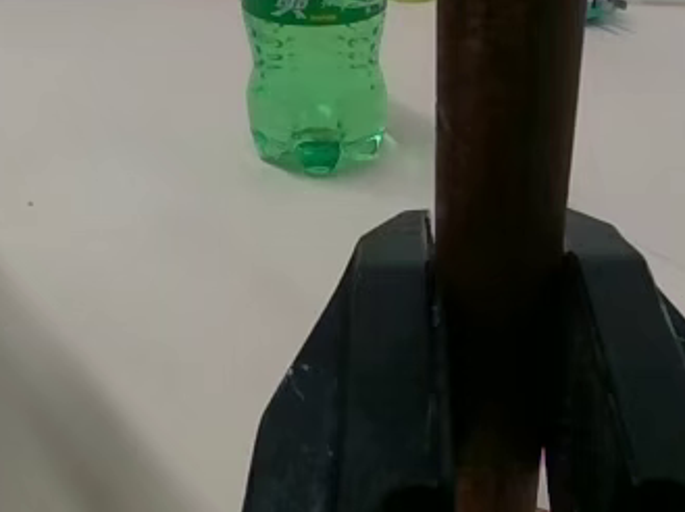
- nearer the camera? point column 346, row 417 or point column 75, row 477
- Point column 346, row 417
- Point column 498, row 246 — depth (centimetres)?
- Roughly 7.4 cm
- quick q: point column 242, row 142 farther from cam than point column 457, row 252?
- Yes
- distance from camera to point column 165, row 267 (centimetres)?
- Roughly 31.7 cm
